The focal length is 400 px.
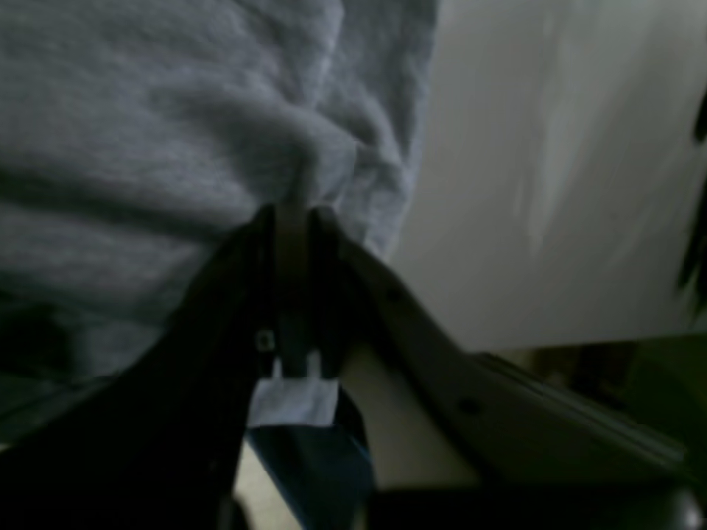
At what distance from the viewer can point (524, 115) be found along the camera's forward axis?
0.273 meters

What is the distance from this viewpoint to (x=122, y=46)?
0.409 ft

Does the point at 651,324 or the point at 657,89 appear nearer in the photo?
the point at 657,89

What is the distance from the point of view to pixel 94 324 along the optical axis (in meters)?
0.136

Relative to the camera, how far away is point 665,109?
390 millimetres

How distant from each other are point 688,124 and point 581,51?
0.217 metres

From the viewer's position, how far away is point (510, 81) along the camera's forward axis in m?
0.256

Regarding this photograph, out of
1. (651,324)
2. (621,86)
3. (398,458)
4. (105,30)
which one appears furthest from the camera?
(651,324)

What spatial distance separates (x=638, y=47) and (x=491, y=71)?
17.6 cm

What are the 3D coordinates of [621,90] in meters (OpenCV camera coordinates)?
(0.206, -0.136, 0.337)

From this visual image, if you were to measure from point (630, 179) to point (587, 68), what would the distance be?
0.136m

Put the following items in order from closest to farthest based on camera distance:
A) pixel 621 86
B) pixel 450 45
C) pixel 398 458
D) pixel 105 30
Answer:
pixel 398 458 → pixel 105 30 → pixel 450 45 → pixel 621 86

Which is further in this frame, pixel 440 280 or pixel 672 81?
pixel 672 81

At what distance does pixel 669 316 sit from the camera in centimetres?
55.6

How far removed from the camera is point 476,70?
23.4 cm

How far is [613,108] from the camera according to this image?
13.34 inches

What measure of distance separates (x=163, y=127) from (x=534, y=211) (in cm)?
26.7

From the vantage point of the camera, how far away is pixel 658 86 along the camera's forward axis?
37.1cm

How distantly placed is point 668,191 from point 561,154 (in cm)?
21.1

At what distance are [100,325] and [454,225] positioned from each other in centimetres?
20.4

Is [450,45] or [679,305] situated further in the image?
[679,305]

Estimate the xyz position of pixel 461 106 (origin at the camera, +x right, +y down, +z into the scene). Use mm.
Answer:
(59, -89, 235)

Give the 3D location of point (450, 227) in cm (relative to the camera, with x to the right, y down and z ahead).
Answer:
(5.9, -2.3, 26.1)
